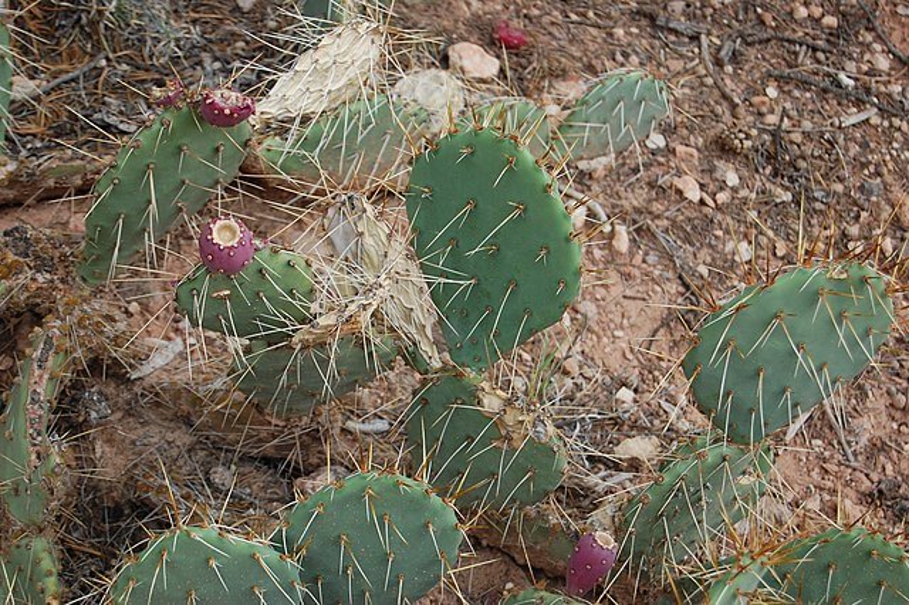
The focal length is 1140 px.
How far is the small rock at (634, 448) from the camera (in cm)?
255.5
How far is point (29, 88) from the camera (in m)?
2.78
